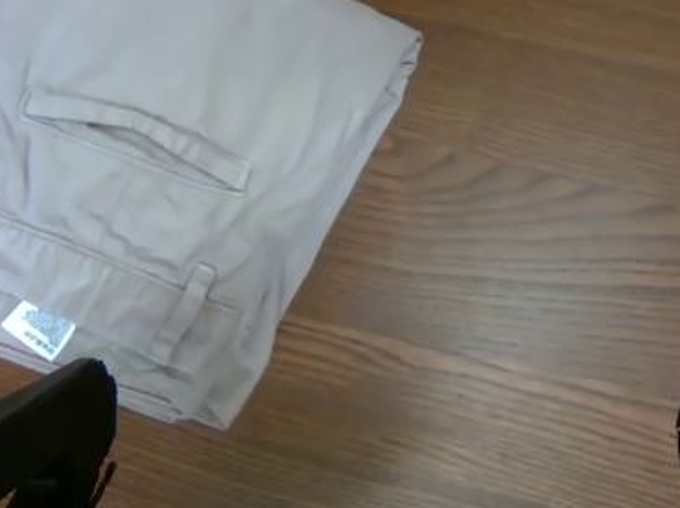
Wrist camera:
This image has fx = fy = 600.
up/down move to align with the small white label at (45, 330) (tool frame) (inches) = down 6
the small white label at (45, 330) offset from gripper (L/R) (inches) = left 8
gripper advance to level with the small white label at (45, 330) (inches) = 7
